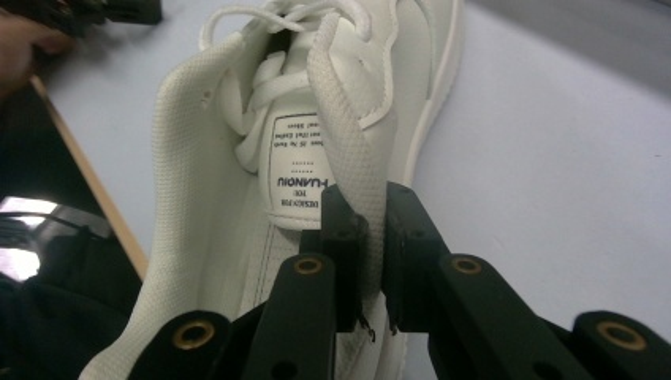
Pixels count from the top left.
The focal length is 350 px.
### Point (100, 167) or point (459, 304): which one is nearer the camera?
point (459, 304)

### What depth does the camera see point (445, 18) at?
approximately 18.5 centimeters

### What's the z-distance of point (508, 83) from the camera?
approximately 18.4 centimeters

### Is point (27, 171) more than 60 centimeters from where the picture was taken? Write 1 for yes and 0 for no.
0

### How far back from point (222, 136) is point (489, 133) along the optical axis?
approximately 3.9 centimeters

